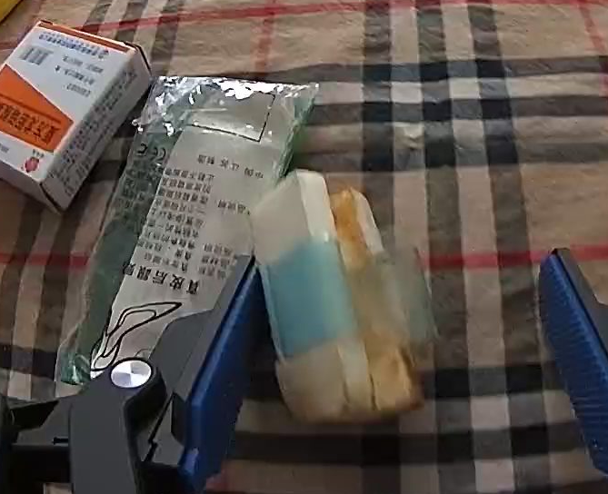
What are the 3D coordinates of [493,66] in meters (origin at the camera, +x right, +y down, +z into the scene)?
(0.054, -0.051, 0.146)

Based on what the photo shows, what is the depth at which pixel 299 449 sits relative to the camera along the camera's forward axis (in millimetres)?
120

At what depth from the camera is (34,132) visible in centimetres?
14.6

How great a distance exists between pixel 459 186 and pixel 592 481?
0.079 meters

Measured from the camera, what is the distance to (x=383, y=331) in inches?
4.20

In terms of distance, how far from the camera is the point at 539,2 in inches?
6.01

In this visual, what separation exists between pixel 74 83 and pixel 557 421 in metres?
0.154

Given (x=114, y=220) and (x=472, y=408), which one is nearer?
(x=472, y=408)

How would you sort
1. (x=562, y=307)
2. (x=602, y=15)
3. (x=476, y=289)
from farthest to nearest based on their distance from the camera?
(x=602, y=15)
(x=476, y=289)
(x=562, y=307)

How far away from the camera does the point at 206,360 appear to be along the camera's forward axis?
0.286ft

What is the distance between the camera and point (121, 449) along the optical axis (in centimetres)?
6.7

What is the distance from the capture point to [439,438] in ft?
0.379

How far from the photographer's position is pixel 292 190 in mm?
116

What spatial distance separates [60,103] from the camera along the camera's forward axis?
0.148 m

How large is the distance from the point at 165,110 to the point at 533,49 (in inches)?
4.29

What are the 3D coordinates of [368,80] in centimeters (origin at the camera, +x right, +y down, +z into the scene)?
(1.8, -4.7, 15.2)

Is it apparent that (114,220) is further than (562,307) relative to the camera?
Yes

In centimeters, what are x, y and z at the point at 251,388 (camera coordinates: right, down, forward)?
(-1.3, 3.3, 12.7)

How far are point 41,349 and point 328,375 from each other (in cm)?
8.5

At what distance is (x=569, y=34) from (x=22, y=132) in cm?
16.7

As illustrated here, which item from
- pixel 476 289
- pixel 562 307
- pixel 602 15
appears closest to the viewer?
pixel 562 307

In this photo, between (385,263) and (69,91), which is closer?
(385,263)

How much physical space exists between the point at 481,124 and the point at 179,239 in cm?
8.4
